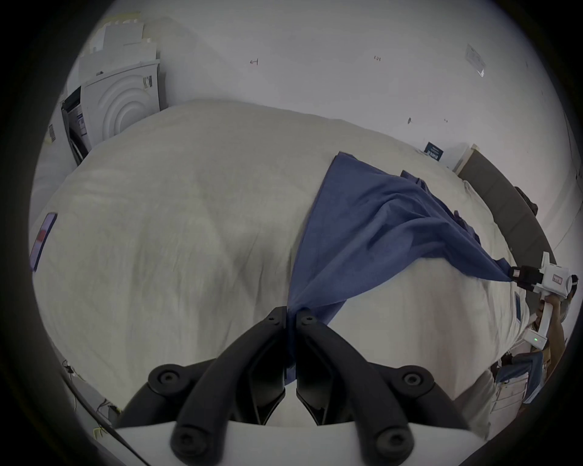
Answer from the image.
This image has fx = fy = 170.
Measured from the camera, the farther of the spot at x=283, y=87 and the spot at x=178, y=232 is the spot at x=283, y=87.
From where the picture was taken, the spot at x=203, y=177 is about 29 centimeters away.
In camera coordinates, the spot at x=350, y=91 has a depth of 72 centimeters.
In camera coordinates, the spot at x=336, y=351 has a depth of 6 centimeters.
